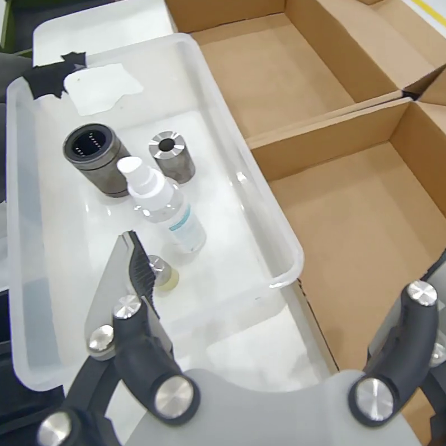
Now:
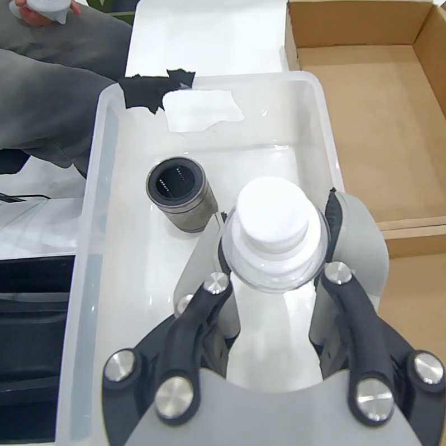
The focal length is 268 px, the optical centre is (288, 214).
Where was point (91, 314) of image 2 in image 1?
[32, 249]
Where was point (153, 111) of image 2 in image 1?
[59, 96]
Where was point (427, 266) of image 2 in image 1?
[331, 170]
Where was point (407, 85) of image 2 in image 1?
[286, 43]
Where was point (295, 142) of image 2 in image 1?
[198, 104]
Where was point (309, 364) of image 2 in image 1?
[250, 268]
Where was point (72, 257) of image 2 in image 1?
hidden
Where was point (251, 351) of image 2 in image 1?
[196, 273]
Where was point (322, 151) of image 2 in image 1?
[206, 88]
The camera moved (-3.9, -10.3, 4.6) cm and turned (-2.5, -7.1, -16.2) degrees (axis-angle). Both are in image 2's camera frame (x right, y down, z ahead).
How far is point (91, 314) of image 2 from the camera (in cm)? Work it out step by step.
In image 1: (32, 249)
Lens distortion: too large to triangulate
Depth: about 17.7 cm
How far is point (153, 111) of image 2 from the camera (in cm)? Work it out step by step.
In image 1: (59, 96)
Lens distortion: too large to triangulate
Depth: about 25.4 cm
